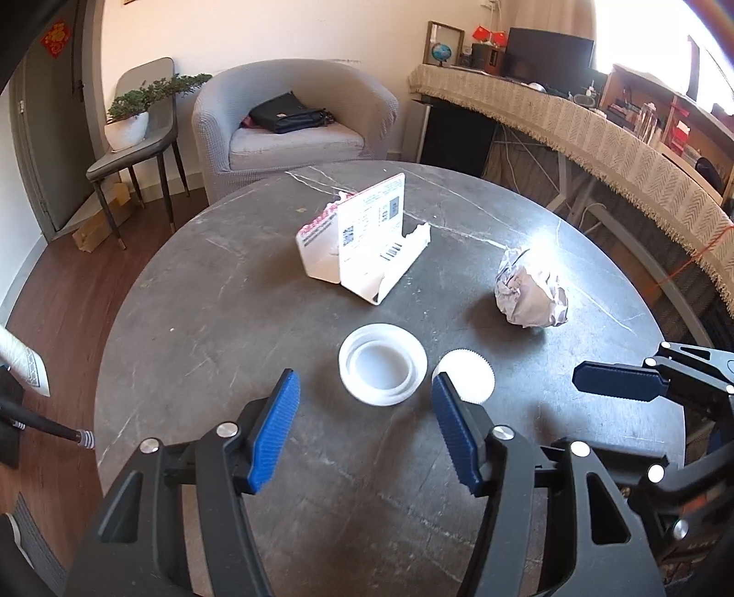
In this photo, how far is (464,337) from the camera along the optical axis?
156 millimetres

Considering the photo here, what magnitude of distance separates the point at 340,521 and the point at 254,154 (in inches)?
38.33

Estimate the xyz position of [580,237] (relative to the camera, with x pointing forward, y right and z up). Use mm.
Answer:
(269, 269, 83)

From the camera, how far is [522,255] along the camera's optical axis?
16.2 cm

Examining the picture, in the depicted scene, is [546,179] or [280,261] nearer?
[280,261]

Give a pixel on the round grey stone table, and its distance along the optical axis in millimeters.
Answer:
(207, 299), 156 millimeters

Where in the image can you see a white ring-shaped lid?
[383,370]

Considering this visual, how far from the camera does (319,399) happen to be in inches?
4.89

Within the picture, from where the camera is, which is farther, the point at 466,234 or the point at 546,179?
the point at 546,179

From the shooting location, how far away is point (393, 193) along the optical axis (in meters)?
0.179

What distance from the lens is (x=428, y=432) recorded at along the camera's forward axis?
11.8 cm

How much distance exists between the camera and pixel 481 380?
0.415 ft

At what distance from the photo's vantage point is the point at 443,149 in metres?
1.340

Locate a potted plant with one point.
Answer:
[133,110]

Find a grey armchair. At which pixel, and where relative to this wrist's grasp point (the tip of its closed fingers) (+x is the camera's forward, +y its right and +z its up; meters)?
[306,144], offset (0.707, -0.199, 0.580)

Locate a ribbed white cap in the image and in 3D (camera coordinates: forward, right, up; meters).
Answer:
(466, 372), at (0.129, 0.049, -0.033)

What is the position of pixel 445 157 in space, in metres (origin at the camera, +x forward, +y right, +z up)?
(1.384, 0.450, 0.824)

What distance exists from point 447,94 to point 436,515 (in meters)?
1.507

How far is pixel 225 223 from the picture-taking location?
0.209 metres

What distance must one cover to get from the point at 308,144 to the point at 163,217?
88.5 cm

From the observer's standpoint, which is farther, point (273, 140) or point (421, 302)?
point (273, 140)

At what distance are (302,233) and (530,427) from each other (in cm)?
16.8

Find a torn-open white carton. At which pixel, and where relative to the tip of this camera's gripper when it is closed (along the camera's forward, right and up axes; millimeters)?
(363,244), offset (38, -1, 71)
